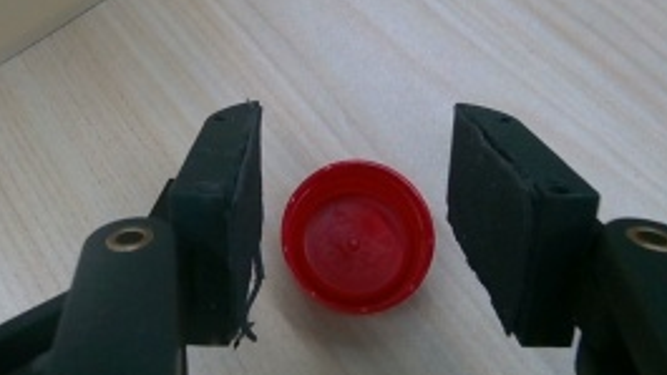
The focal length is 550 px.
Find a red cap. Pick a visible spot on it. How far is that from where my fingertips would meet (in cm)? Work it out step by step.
Where the fingertips would meet: at (352, 142), depth ≈ 11.2 cm
Red cap: at (356, 232), depth ≈ 12.4 cm
Ahead = object depth - fingertip depth = 12.4 - 11.2 = 1.2 cm
Right of the fingertips ≈ 0.2 cm
Down from the fingertips ≈ 2.1 cm
Distance = √(ahead² + right² + down²) = √(1.2² + 0.2² + 2.1²) = 2.4 cm
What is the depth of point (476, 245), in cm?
8.8
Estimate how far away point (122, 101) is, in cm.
14.5
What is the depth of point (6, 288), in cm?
12.4
